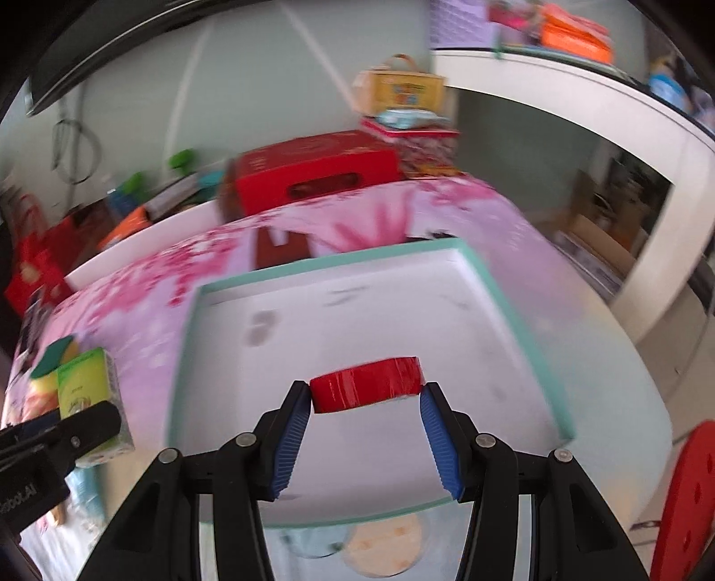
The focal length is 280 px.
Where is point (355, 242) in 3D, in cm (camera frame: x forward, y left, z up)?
(33.3, 0.8, 9.1)

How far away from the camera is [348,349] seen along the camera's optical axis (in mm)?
232

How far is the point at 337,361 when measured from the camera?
22.5 cm

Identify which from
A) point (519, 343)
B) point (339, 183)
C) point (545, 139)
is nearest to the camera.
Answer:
point (519, 343)

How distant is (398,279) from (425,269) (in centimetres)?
3.3

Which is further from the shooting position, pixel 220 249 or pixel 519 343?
pixel 220 249

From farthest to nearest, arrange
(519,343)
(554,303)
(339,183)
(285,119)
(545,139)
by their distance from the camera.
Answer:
(545,139) > (285,119) > (339,183) > (554,303) > (519,343)

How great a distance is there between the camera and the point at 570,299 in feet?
0.840

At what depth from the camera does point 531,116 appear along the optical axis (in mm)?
730

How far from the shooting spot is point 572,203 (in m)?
1.153

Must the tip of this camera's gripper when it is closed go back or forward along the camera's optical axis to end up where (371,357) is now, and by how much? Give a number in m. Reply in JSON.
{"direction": "forward", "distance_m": 0.096}

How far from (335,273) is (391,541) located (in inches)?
9.75

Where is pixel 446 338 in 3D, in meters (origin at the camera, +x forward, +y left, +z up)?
(0.232, -0.073, -0.020)

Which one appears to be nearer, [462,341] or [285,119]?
[462,341]

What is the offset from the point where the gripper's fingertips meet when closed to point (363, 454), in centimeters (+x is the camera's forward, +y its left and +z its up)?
(4.6, 0.0, -6.0)

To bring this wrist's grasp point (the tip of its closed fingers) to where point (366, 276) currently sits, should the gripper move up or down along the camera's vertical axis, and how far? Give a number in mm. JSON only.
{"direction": "up", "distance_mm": 77}

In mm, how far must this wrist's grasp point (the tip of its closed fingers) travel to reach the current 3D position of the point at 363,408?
75

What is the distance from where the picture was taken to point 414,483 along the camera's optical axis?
0.159 metres

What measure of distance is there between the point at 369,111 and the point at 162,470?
746mm

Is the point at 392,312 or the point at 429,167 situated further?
the point at 429,167

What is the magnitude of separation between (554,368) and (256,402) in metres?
0.262

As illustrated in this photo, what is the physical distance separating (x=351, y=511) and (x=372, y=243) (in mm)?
285

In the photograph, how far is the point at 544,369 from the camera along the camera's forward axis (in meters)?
0.178

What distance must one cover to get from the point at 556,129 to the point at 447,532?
1.443 metres

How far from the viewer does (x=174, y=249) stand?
1.219ft

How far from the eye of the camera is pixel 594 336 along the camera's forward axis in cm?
22.1

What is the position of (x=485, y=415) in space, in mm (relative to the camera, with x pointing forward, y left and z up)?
(184, -93, -76)
